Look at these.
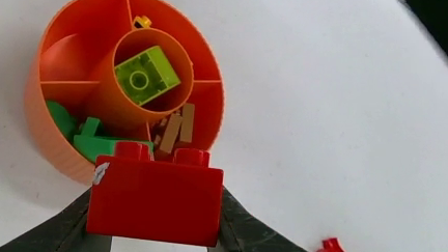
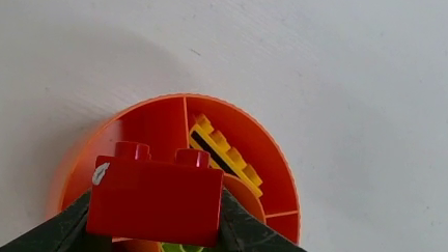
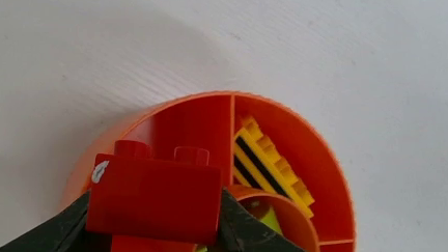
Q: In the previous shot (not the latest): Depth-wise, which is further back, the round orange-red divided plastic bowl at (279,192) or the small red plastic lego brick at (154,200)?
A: the round orange-red divided plastic bowl
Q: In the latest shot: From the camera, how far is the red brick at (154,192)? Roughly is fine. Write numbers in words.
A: one hundred four millimetres
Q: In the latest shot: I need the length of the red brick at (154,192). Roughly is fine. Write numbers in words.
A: thirty-three millimetres
